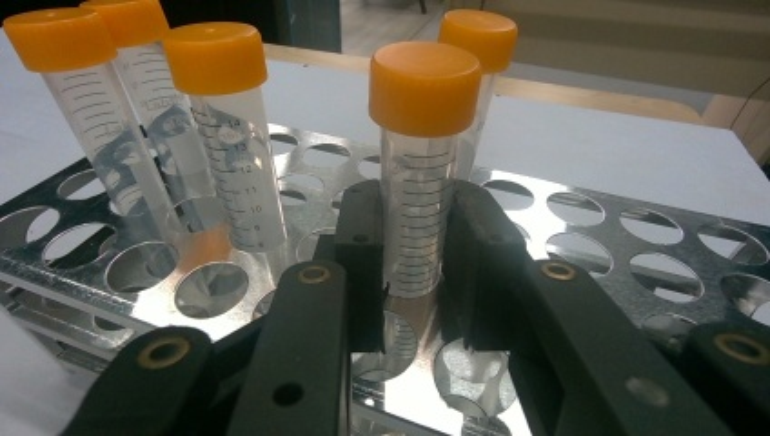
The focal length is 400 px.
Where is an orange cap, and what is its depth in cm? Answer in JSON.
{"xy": [476, 31], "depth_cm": 10.2}
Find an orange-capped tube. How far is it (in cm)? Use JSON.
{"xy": [414, 111], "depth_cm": 6.2}
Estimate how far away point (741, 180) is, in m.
0.28
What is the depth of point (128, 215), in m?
0.13
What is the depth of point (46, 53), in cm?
9.4
